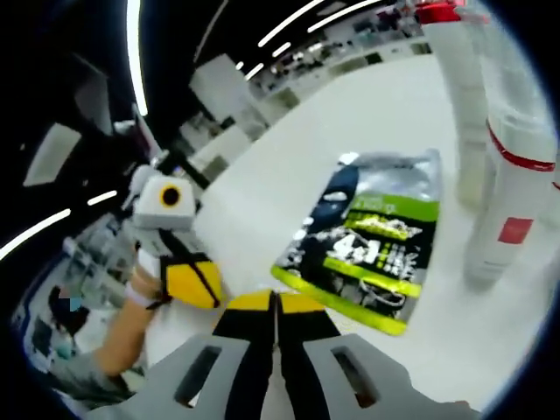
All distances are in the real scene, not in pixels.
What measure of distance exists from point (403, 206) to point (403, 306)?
74 mm

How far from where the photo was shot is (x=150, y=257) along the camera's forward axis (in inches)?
5.54

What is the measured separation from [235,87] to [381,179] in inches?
174.91

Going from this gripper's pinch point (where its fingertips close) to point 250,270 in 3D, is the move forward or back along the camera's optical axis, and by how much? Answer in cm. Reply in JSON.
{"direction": "forward", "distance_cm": 4.9}

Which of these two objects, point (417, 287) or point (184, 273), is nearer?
point (417, 287)

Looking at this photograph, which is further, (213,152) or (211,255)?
(213,152)

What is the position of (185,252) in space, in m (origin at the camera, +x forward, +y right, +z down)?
(0.171, -0.094, 0.043)

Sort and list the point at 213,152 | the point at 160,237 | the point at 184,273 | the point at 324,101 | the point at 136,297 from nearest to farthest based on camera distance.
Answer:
the point at 184,273
the point at 160,237
the point at 136,297
the point at 324,101
the point at 213,152

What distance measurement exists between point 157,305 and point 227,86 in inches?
176.64

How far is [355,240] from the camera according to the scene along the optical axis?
0.418 feet

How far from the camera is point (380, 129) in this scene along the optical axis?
0.676 ft

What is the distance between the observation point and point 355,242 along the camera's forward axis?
12.6cm

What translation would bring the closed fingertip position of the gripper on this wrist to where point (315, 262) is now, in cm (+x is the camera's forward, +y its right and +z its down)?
(0.9, 1.8, -1.5)

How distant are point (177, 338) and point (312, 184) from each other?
254 mm

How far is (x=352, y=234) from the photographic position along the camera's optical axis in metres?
0.13

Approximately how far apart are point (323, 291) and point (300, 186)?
140mm

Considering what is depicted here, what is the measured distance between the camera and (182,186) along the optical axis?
20.1 centimetres

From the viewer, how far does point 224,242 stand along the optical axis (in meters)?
0.25

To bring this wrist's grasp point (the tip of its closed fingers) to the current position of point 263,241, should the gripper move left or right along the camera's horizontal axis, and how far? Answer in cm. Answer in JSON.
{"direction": "left", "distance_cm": 2.6}

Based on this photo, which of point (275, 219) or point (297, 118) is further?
point (297, 118)

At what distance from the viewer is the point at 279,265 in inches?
6.22

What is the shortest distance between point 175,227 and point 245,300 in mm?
157

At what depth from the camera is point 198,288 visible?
0.13m

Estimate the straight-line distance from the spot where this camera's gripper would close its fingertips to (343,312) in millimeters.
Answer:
43

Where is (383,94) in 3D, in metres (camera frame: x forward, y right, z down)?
(0.277, 0.214, -0.234)

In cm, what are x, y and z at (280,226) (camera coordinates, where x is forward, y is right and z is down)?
(19.8, 0.3, 1.7)

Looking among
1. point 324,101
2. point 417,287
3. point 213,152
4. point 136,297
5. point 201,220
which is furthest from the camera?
point 213,152
